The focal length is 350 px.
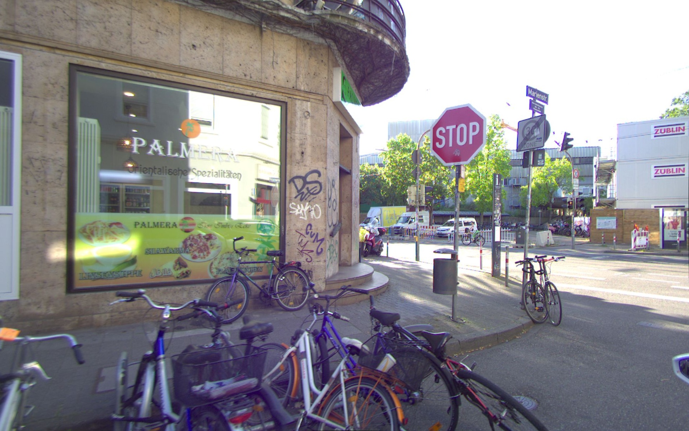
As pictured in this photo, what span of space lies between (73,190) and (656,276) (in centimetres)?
1361

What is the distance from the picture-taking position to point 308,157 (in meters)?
5.99

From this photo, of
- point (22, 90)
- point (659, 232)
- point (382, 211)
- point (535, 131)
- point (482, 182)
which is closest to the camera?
point (22, 90)

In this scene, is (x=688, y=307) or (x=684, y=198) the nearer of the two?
(x=688, y=307)

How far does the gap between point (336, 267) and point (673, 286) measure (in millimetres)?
8360

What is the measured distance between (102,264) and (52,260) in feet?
1.67

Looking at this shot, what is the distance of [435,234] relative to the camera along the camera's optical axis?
3545 centimetres

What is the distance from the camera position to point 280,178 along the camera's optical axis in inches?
227

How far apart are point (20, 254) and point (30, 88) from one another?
6.26ft

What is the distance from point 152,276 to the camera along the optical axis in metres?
4.91

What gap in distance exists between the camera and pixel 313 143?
19.8ft

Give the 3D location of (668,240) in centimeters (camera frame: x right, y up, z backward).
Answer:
(1943, -130, -2140)

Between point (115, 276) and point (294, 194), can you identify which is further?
point (294, 194)

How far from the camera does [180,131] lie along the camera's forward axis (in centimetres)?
499

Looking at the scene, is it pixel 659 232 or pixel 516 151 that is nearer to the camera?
pixel 516 151

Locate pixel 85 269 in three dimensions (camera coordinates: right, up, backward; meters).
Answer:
(-3.37, -0.64, -4.55)

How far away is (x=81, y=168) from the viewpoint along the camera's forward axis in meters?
4.65

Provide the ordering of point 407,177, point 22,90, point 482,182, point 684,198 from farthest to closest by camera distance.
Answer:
point 482,182
point 407,177
point 684,198
point 22,90

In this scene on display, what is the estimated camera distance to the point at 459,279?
28.7 feet

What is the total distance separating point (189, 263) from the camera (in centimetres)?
516

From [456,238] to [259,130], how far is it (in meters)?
25.6

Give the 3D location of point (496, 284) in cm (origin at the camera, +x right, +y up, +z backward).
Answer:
(364, -156, -863)

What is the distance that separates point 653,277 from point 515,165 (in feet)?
21.7
